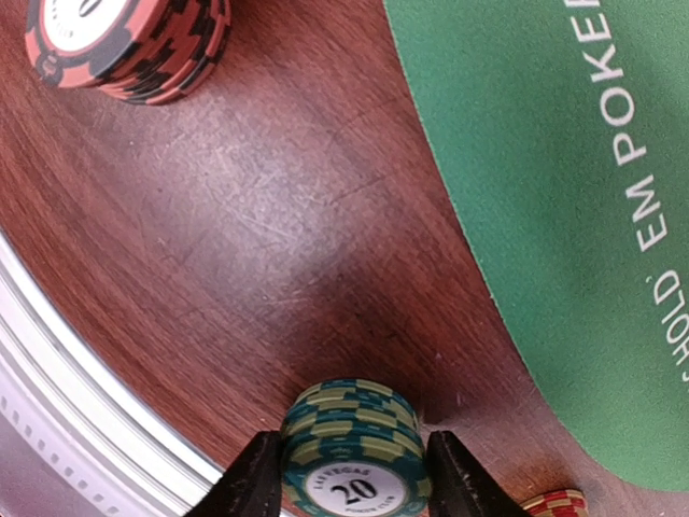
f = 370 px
From the look of it, the spot at pixel (591,348) is 8 centimeters from the camera.
The spot at pixel (248,70) appears at a camera distance of 8 centimeters.
The spot at pixel (219,236) lies at roughly 9 centimeters from the camera.
In camera coordinates, the spot at pixel (122,299) has a depth of 10 centimeters.
The estimated depth of the spot at pixel (360,35) from the camera is 7 centimeters.
The spot at pixel (92,172) appears at a camera distance of 9 centimeters.
The spot at pixel (122,299) lies at a distance from the spot at pixel (591,253) of about 13 centimeters.
